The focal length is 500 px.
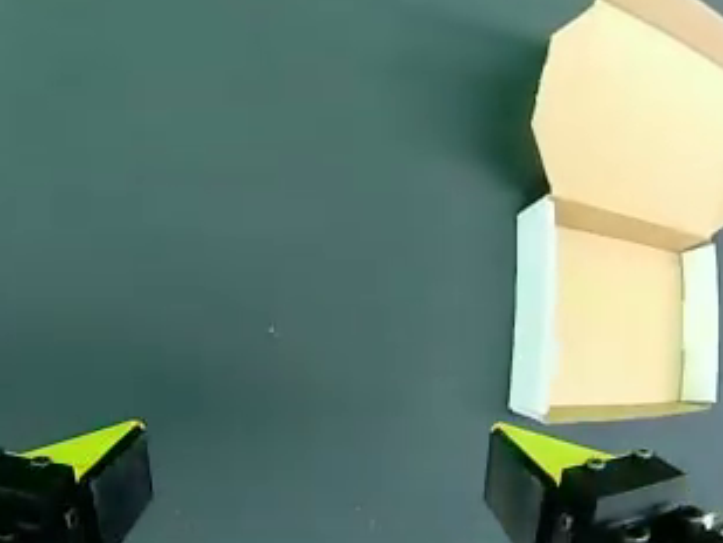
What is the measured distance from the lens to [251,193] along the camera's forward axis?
304 mm

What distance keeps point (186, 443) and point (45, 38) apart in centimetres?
30.5

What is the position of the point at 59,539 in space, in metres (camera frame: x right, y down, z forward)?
(-0.052, 0.049, 0.066)

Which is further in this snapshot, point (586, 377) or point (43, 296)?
point (586, 377)

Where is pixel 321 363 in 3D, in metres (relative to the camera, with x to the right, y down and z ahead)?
(-0.024, 0.057, 0.299)

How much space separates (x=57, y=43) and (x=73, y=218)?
14.0 centimetres

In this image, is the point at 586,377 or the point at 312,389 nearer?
the point at 312,389

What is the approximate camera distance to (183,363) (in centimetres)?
27.9

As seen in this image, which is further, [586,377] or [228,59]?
[586,377]

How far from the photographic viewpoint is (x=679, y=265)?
386 millimetres

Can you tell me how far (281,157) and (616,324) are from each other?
284mm

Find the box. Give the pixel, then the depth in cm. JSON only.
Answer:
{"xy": [618, 319], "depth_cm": 35.8}

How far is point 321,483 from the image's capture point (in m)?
0.289

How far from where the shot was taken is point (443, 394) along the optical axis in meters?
0.316

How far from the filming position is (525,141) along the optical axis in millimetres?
361

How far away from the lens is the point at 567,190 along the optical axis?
1.026 ft

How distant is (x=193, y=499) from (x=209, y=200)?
18.9 cm

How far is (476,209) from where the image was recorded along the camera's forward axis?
341 millimetres
